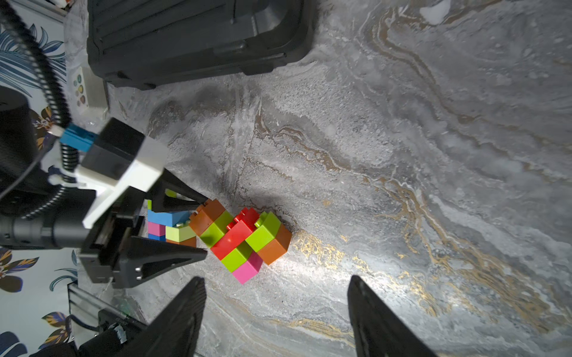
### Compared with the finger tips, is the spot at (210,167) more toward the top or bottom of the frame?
The spot at (210,167) is closer to the top edge than the finger tips.

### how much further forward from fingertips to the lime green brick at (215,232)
11.8 cm ahead.

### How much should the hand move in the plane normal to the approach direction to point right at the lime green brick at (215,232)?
Shift 7.4 cm left and 7.3 cm down.

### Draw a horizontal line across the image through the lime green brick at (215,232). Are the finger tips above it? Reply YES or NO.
NO.

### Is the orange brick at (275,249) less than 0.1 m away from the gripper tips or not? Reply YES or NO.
NO

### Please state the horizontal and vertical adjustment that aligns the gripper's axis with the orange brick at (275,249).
Shift 0.4 cm left and 7.8 cm down.

